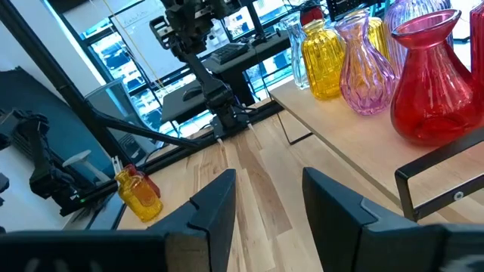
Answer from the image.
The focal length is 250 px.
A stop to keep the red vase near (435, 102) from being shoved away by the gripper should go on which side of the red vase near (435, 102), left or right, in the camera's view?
right
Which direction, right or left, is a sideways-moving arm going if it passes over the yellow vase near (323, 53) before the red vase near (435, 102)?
right
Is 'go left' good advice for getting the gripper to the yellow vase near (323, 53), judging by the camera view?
no
